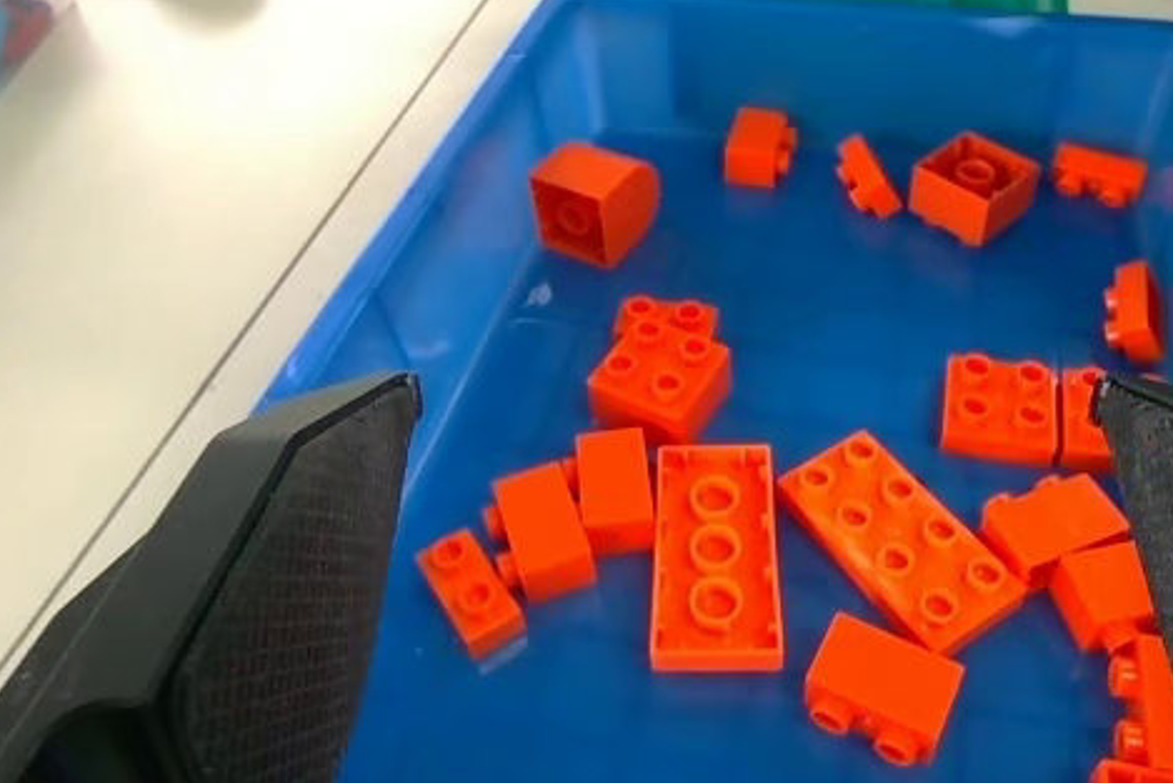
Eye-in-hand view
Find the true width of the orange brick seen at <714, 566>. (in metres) Roughly 0.03 m.
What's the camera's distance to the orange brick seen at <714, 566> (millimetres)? Roughly 232 mm.
